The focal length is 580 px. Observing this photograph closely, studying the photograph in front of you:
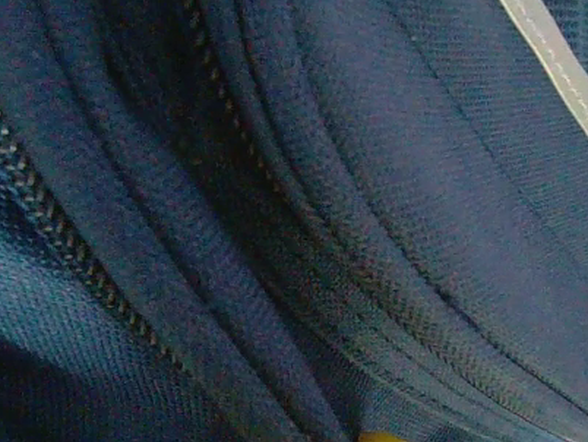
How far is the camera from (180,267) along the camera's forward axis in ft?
0.240

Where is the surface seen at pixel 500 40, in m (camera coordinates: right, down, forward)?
(0.035, -0.030, 0.096)

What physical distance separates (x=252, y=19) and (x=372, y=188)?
0.086 ft

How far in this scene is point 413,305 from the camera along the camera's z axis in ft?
0.279

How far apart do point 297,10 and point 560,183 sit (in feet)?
0.229

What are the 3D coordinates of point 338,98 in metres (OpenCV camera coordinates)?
(0.006, -0.015, 0.073)

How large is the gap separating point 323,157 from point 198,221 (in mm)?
18

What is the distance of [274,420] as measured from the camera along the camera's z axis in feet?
0.249

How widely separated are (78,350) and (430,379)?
5.7 centimetres

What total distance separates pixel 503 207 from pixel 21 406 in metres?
0.086

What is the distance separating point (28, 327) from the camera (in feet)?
0.275

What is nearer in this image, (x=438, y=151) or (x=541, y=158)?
(x=438, y=151)

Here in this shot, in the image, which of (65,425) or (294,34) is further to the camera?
(65,425)

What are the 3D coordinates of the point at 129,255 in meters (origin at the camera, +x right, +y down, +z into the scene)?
(-0.020, 0.004, 0.070)

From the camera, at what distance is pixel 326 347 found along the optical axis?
0.292 feet

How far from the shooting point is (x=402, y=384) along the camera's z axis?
0.310 feet

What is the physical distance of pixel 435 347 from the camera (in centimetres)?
9.1

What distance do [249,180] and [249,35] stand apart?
0.018 metres

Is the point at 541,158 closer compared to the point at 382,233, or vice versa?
the point at 382,233

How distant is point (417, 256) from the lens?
8.3 cm

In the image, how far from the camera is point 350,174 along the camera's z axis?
0.248 feet
